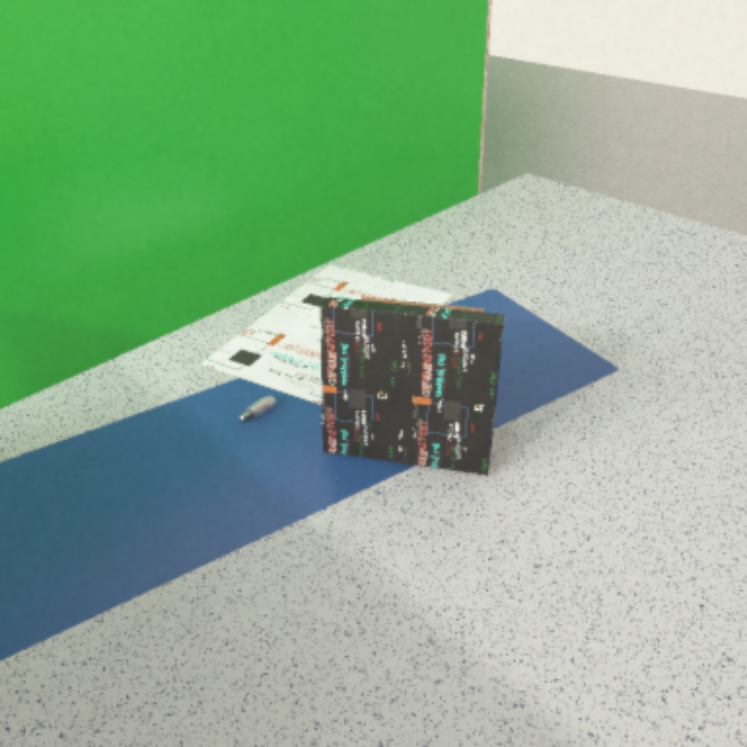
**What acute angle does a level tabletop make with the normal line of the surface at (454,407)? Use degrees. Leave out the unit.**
13

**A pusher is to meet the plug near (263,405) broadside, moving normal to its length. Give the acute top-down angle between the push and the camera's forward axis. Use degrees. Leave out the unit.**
47

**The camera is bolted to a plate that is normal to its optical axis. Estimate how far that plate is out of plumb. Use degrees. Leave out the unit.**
36

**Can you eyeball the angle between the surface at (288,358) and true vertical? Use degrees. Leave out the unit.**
90

